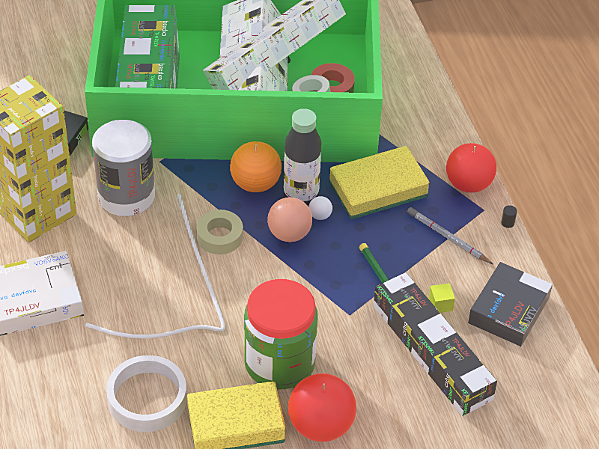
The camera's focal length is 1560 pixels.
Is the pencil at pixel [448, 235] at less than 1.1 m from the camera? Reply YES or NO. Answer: NO
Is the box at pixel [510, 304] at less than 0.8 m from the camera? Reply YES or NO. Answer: NO
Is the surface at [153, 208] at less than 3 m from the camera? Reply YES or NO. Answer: YES
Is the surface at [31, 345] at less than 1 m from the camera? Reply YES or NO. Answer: NO
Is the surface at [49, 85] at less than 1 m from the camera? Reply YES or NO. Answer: NO
